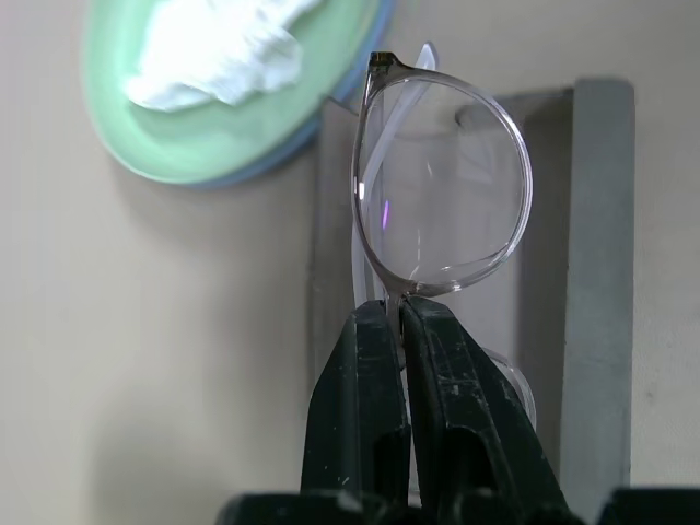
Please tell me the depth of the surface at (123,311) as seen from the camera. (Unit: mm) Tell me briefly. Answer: 272 mm or so.
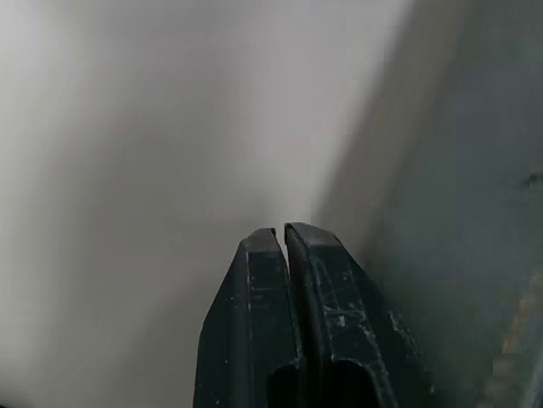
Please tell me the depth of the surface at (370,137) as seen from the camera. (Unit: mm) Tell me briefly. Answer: 126 mm or so.
